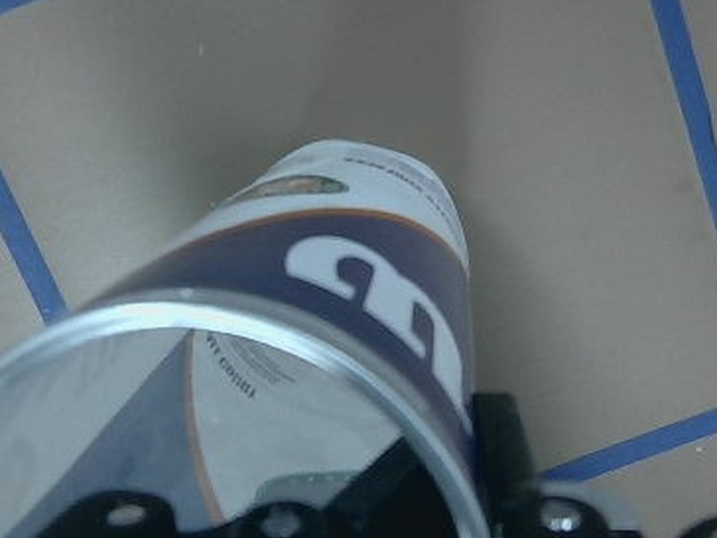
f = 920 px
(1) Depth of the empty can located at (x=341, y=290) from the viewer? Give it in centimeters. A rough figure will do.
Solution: 15 cm
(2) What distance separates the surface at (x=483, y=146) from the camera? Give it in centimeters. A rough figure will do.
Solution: 32 cm
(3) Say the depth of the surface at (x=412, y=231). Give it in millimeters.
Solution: 200 mm
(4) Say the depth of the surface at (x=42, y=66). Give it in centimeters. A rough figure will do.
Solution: 31 cm
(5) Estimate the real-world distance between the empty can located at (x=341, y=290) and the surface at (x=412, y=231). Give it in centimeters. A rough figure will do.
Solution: 5 cm
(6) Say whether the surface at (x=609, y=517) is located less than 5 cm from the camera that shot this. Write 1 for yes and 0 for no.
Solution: 0
